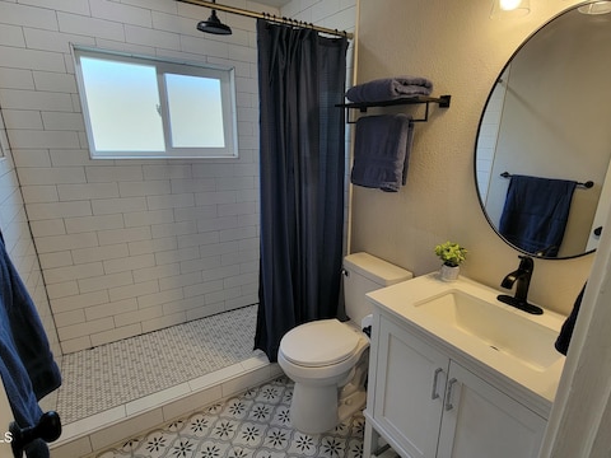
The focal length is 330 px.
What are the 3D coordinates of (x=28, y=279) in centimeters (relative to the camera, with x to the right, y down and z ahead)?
(-141, 26, 190)

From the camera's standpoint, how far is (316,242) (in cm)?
205

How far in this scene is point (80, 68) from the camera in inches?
84.2

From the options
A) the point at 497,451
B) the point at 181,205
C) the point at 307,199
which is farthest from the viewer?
the point at 181,205

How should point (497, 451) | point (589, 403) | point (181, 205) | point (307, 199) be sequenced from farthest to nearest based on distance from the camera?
1. point (181, 205)
2. point (307, 199)
3. point (497, 451)
4. point (589, 403)

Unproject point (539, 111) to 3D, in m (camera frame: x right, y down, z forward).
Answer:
(0.88, -0.44, 1.13)

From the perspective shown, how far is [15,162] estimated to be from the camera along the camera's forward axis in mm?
2021

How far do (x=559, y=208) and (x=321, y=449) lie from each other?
1568mm

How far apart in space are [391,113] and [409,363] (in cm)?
124

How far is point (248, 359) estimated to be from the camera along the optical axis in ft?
7.19

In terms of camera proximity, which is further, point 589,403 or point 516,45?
point 516,45

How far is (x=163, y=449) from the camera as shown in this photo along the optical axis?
68.5 inches

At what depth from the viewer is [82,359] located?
2.34 m

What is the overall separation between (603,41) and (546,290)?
0.87 m

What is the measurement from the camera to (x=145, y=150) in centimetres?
241

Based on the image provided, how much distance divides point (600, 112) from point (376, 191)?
112cm

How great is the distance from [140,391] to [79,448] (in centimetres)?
35

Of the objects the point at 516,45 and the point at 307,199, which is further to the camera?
the point at 307,199

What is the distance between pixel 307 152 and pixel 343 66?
21.2 inches

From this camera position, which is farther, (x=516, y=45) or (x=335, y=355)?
(x=335, y=355)

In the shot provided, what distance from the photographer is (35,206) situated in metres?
2.11

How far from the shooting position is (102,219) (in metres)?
2.28

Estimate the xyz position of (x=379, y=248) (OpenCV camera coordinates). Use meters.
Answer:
(0.47, 0.12, 1.97)
